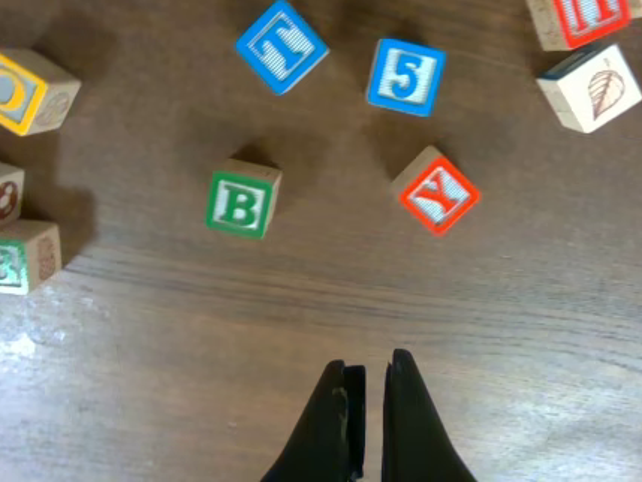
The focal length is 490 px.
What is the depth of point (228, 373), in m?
0.303
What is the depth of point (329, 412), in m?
0.075
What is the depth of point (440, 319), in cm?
29.2
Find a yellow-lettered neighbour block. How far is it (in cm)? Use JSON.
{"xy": [24, 90], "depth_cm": 22.2}
